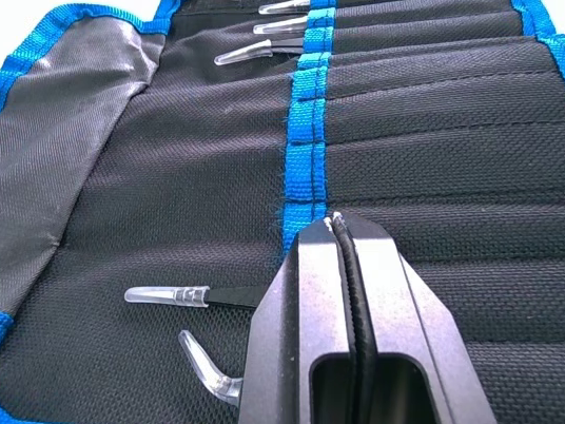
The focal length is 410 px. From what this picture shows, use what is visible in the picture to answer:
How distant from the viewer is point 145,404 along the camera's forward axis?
0.098 metres

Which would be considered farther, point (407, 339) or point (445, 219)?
point (445, 219)

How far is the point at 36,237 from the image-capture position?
0.131 metres

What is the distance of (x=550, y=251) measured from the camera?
0.095 meters

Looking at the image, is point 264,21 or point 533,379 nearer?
point 533,379

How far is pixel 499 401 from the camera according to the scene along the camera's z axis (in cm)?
7.7

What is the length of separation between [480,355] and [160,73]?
0.548 ft

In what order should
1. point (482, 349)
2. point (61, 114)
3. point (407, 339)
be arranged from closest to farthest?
point (407, 339) → point (482, 349) → point (61, 114)

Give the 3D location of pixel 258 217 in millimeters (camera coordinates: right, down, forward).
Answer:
(-7, 2, 122)

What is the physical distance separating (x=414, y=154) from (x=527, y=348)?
56mm

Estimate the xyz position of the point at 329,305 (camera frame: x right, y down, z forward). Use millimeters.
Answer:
(7, 15, 65)

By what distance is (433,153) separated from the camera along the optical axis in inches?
4.51

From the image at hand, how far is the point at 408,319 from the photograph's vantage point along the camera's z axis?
6.4 cm

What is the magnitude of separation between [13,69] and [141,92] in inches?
2.08

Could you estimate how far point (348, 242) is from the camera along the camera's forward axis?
86 mm

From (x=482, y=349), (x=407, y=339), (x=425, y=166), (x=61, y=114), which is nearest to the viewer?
(x=407, y=339)

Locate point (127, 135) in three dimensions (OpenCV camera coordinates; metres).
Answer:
(-0.058, -0.029, 0.155)

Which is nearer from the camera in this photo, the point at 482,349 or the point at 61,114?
the point at 482,349

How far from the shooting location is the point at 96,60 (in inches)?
7.22

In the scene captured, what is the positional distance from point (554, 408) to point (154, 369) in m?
0.086

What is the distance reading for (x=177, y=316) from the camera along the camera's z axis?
109mm

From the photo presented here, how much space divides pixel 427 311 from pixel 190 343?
60 millimetres

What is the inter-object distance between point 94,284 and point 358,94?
0.100 metres
